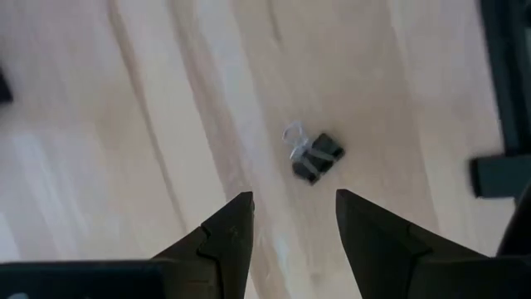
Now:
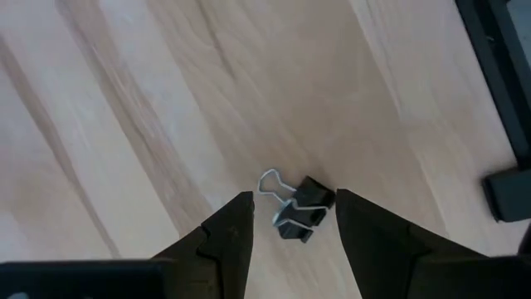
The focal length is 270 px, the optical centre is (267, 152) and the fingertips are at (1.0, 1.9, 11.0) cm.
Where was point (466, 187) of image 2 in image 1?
[456, 166]
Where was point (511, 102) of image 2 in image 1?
[511, 98]
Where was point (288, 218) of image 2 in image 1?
[304, 157]
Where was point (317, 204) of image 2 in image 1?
[328, 153]
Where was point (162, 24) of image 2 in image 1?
out of view
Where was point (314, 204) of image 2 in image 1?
[325, 153]
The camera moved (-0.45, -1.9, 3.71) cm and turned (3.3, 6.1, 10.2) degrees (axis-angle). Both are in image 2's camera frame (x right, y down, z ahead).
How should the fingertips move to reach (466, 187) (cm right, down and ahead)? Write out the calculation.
Same point in image 1: (456, 166)
Lens distortion: small
Without the rotation = (456, 166) rotated by (-3.3, -6.1, -10.2) degrees = (417, 151)
Parallax in x = 417 − 466 = -49 px
Pixels from centre = 417 − 267 = 150 px
Depth = (focal length × move right − pixels from centre × move ahead) / parallax = (270 × (-0.45) − 150 × 3.71) / (-49) = (-121.5 − 556.5) / (-49) = -678 / (-49) = 13.8 cm
Right of the camera = (x − centre x) × depth / focal length = (466 − 267) × 13.8 / 270 = 10.2 cm
Down from the camera = (y − centre y) × depth / focal length = (187 − 152) × 13.8 / 270 = 1.8 cm
From the fingertips = (right, down, depth) − fingertips = (10.2, 1.8, 13.8) − (1.0, 1.9, 11.0) = (9.2, -0.1, 2.8) cm
Between the fingers? no
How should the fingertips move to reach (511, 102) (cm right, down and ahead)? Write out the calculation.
Same point in image 1: (511, 98)
Lens distortion: small
Without the rotation = (511, 98) rotated by (-3.3, -6.1, -10.2) degrees = (450, 82)
Parallax in x = 450 − 511 = -61 px
Pixels from centre = 450 − 267 = 183 px
Depth = (focal length × move right − pixels from centre × move ahead) / parallax = (270 × (-0.45) − 183 × 3.71) / (-61) = (-121.5 − 678.93) / (-61) = -800.43 / (-61) = 13.1 cm
Right of the camera ≈ 12.0 cm
Down from the camera ≈ -2.5 cm
From the fingertips = (right, down, depth) − fingertips = (12.0, -2.5, 13.1) − (1.0, 1.9, 11.0) = (11.0, -4.4, 2.1) cm
Between the fingers? no
